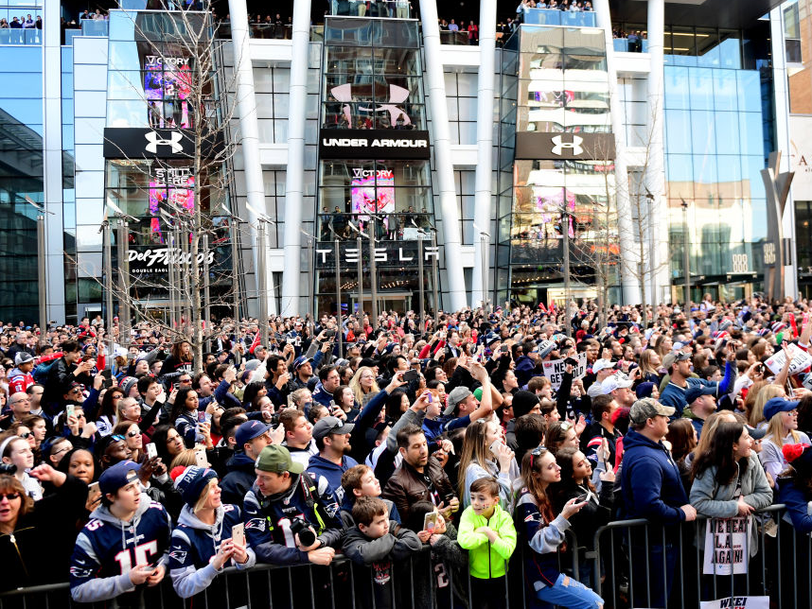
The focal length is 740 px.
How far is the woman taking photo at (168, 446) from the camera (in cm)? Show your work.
Opposite edges: (156, 428), (177, 455)
Real span ≈ 30.3 cm
Span in the image = √((177 - 156)² + (455 - 428)²) = 34 px
Distance = focal length × real span / span in the image = 740 × 30.3 / 34 = 659.5 cm
